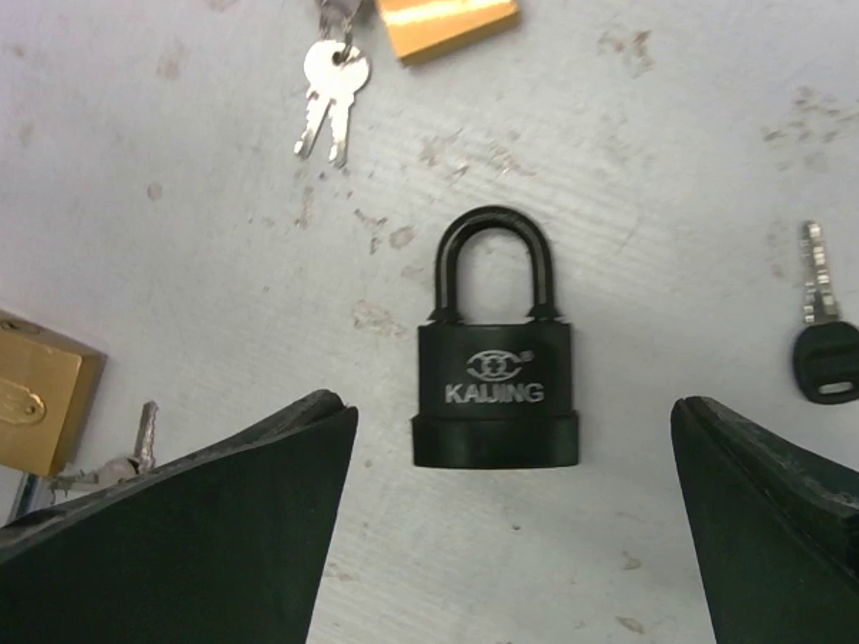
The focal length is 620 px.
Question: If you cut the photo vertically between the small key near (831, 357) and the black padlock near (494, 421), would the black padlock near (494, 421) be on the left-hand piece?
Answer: yes

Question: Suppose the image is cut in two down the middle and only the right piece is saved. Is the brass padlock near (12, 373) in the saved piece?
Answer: no

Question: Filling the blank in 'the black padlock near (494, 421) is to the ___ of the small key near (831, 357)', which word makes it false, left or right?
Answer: right

